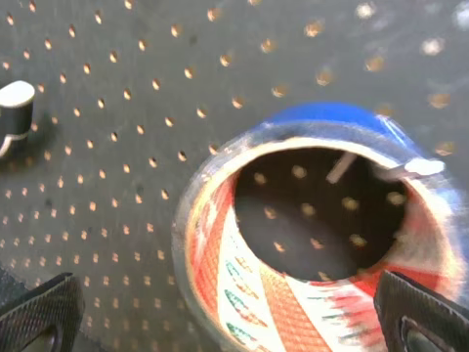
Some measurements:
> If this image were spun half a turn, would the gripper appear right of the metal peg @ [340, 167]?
Yes.
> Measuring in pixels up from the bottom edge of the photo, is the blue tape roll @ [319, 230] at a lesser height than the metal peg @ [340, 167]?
Yes.
